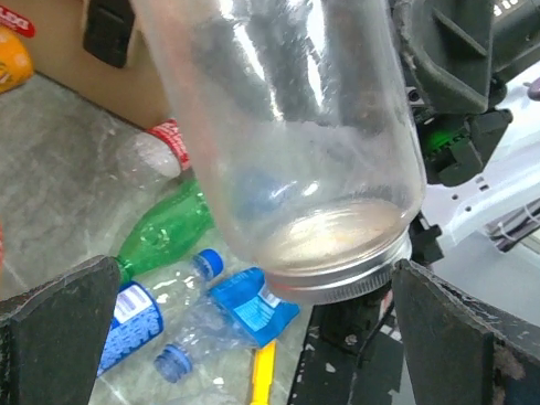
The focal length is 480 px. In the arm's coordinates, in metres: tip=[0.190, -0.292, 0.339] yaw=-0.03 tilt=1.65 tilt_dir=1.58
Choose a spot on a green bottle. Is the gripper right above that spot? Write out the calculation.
Green bottle: pixel (175, 224)
Spot straight below the gripper: (253, 267)
Offset right in the image ≈ 0.010 m (measured in the arm's xy plane; from this camera angle, the point appears left of the landing spot)
Offset up in the image ≈ 0.243 m
Image right, in the arm's axes = (cos(yaw), sin(yaw)) = (cos(-0.03), sin(-0.03)) = (1.000, -0.030)
Image up, in the arm's axes = (-sin(yaw), cos(yaw)) = (0.030, 1.000)
Move = offset right × image right + offset up × image up = 0.010 × (1.000, -0.030) + 0.243 × (0.030, 1.000) = (0.017, 0.243) m
Target = tip + move = (0.190, -0.292) + (0.017, 0.243) = (0.207, -0.049) m
Length of the move = √(0.017² + 0.243²) = 0.244 m
Lined up (within 0.02 m)? 0.244 ≥ 0.02, so no
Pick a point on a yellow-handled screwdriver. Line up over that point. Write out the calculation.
Yellow-handled screwdriver: pixel (265, 354)
Spot straight below the gripper: (253, 267)
Offset right in the image ≈ 0.131 m
Offset up in the image ≈ 0.141 m (measured in the arm's xy plane; from this camera angle, the point appears below the landing spot)
Image right, in the arm's axes = (cos(yaw), sin(yaw)) = (cos(-0.03), sin(-0.03)) = (1.000, -0.030)
Image up, in the arm's axes = (-sin(yaw), cos(yaw)) = (0.030, 1.000)
Move = offset right × image right + offset up × image up = 0.131 × (1.000, -0.030) + 0.141 × (0.030, 1.000) = (0.135, 0.137) m
Target = tip + move = (0.190, -0.292) + (0.135, 0.137) = (0.325, -0.155) m
Length of the move = √(0.135² + 0.137²) = 0.192 m
Lined up to begin with (within 0.02 m)? 0.192 ≥ 0.02, so no
